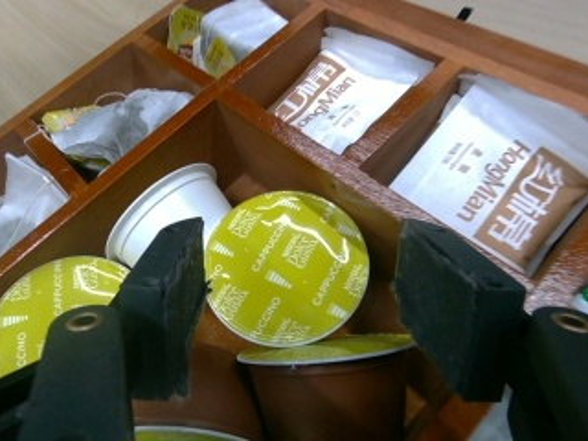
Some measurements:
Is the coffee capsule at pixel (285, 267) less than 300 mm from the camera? Yes
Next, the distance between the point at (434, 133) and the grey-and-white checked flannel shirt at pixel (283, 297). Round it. I'd need a view that shows the grey-and-white checked flannel shirt, and this one doesn't.
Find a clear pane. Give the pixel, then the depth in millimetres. I'd need a view that shows the clear pane, and this one doesn't.
